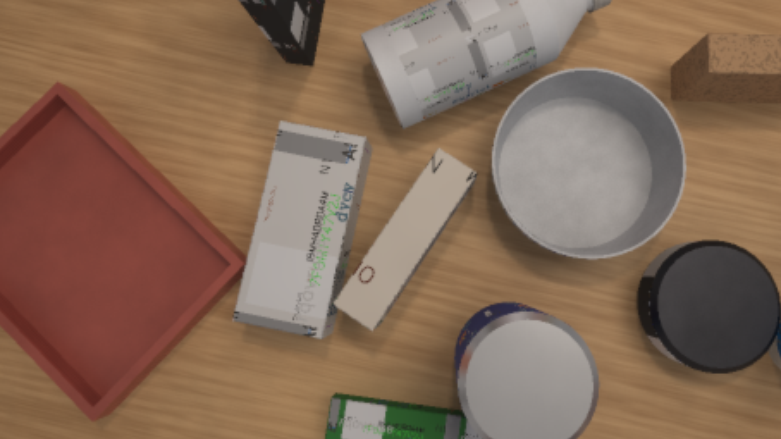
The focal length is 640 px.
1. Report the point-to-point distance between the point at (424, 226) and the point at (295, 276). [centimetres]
Approx. 8.9 cm.
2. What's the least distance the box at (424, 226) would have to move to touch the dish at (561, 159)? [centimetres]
Approx. 1.0 cm.
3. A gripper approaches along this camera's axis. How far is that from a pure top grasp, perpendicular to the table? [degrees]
Approx. 7°.
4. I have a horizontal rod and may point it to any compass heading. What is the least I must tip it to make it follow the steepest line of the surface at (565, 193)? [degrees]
Approx. 0°.
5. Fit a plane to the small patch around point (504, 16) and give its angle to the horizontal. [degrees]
Approx. 7°.
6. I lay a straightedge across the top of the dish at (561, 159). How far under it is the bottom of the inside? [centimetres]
Approx. 4.3 cm.
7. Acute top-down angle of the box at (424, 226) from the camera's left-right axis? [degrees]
Approx. 56°.
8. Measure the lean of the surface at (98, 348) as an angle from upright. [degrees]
Approx. 90°.
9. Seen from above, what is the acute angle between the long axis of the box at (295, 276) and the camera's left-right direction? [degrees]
Approx. 78°.
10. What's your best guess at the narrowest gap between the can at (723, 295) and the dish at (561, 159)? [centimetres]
Approx. 2.0 cm.
